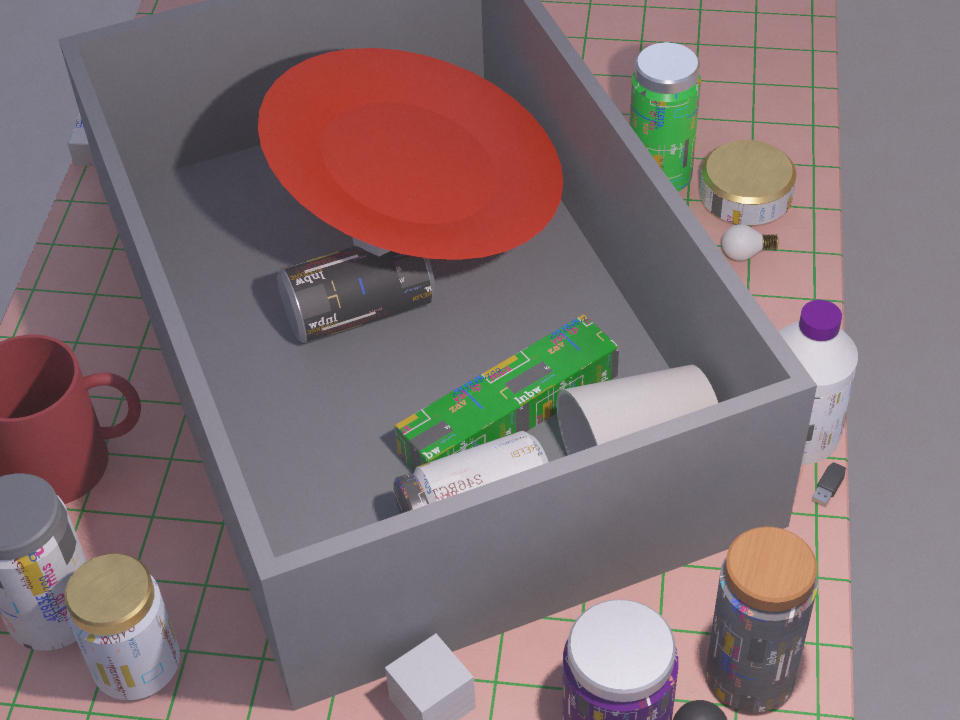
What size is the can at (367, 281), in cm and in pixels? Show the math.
Actual size ≈ 12.7 cm
Opposite edges: (284, 308), (429, 262)
Apparent size = sqrt((429 - 284)^2 + (308 - 262)^2) = 152 px
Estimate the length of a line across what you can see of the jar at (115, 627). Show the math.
Actual size ≈ 6.3 cm
Opposite edges: (77, 641), (166, 611)
Apparent size = sqrt((166 - 77)^2 + (641 - 611)^2) = 94 px
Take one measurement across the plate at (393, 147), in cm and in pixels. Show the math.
Actual size ≈ 26.1 cm
Opposite edges: (261, 107), (560, 199)
Apparent size = sqrt((560 - 261)^2 + (199 - 107)^2) = 313 px
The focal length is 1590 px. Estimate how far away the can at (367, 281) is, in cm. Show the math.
Depth = focal length * actual size / apparent size = 1590 * 12.7 / 152 = 132.8 cm
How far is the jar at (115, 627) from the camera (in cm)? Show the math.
Depth = focal length * actual size / apparent size = 1590 * 6.3 / 94 = 106.6 cm
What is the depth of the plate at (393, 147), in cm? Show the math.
Depth = focal length * actual size / apparent size = 1590 * 26.1 / 313 = 132.6 cm
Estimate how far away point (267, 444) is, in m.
1.284
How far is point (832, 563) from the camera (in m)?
1.197
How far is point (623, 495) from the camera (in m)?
1.095
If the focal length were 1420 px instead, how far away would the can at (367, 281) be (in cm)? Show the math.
Depth = focal length * actual size / apparent size = 1420 * 12.7 / 152 = 118.6 cm
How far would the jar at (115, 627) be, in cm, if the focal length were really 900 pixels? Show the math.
Depth = focal length * actual size / apparent size = 900 * 6.3 / 94 = 60.3 cm
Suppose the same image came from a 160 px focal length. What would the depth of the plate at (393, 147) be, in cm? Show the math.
Depth = focal length * actual size / apparent size = 160 * 26.1 / 313 = 13.3 cm
